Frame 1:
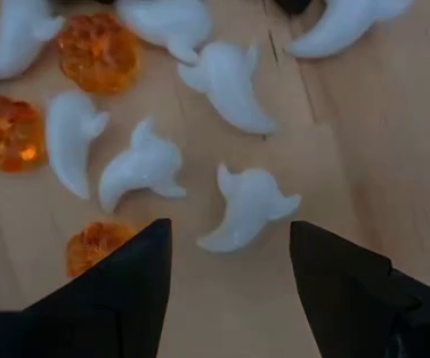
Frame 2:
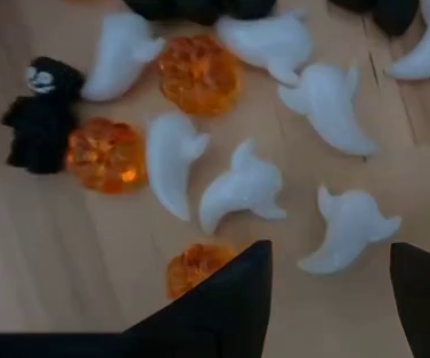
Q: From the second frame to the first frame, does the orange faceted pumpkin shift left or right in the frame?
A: left
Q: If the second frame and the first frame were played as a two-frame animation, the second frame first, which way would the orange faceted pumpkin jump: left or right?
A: left
